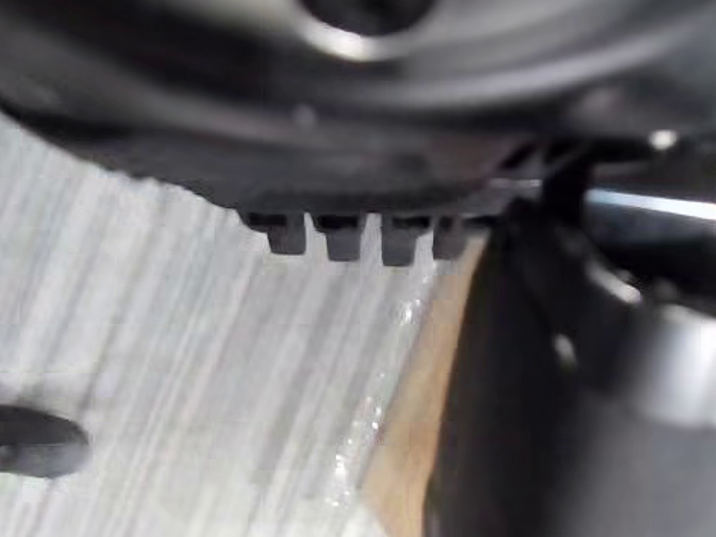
**Question:** Where along the depth axis is the surface at <90, 180>, counting from the camera?
**Answer:** Around 55.9 cm.

**Question:** Please report the distance between the lens and the grey floor at <134, 343>.
**Answer:** Looks like 62.5 cm.

**Question:** How far is the surface at <204, 396> from where the picture was taken?
**Answer:** The surface at <204, 396> sits about 68.6 cm away.

**Question:** Straight-line distance, the grey floor at <134, 343> to the surface at <204, 396>?
**Answer:** That's roughly 13.0 cm.

**Question:** What's the depth to the surface at <166, 298>?
**Answer:** Approximately 62.8 cm.

**Question:** How far is the surface at <636, 67> from me, looking through this camera?
**Answer:** Looks like 4.3 cm.

**Question:** which is nearer, the surface at <617, 381> or the surface at <256, 311>
**Answer:** The nearer one is the surface at <617, 381>.

**Question:** Measure the straight-line distance from the surface at <617, 381> to the surface at <90, 180>.
**Answer:** I'd say 63.0 cm.

